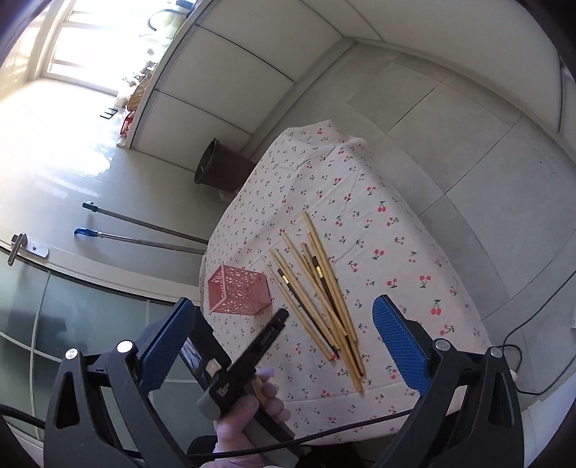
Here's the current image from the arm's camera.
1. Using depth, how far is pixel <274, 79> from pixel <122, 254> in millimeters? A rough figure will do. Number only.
1112
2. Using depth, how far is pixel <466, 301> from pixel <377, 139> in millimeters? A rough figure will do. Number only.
612
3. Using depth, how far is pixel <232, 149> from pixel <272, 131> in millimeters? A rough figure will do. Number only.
265
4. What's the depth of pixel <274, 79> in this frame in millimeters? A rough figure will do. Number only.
967
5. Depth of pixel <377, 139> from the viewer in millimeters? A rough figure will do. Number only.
635
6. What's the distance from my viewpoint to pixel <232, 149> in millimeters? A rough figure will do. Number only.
1259
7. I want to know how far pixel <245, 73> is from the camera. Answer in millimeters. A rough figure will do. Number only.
903
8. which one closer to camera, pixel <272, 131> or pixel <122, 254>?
pixel <122, 254>
